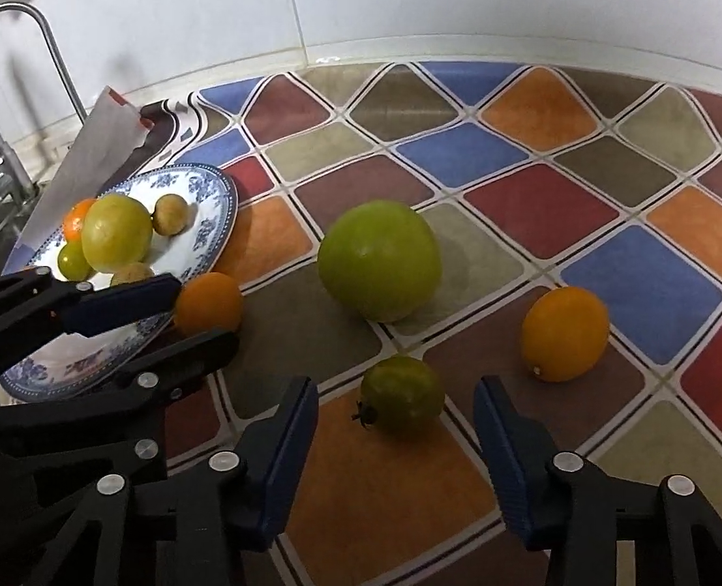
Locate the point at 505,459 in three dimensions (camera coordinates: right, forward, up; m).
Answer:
(0.032, 0.081, -0.038)

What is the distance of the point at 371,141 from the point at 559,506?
27.3 centimetres

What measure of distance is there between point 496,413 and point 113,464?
0.102 m

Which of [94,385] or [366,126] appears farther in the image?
[366,126]

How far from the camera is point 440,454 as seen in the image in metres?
0.132

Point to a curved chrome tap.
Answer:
[57,57]

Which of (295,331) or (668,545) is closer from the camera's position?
(668,545)

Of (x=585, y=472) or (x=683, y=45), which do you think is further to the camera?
(x=683, y=45)

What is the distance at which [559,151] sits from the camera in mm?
240

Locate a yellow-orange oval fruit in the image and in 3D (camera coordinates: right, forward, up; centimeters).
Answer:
(563, 334), at (6.9, 12.5, -1.5)

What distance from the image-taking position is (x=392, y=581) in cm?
10.5

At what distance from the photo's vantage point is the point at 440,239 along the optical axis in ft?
0.665

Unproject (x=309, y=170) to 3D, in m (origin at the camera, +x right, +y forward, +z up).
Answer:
(-0.037, 0.272, 0.086)

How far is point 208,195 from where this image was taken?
259 mm

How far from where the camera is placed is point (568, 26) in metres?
0.235

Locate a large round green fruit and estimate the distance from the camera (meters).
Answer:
(380, 259), 0.147 meters

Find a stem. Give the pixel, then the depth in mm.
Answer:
[366,414], 129 mm

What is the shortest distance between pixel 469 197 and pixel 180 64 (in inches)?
13.61

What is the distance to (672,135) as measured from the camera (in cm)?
22.2

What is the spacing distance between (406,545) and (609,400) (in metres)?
0.092

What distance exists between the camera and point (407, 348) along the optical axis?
0.539 ft
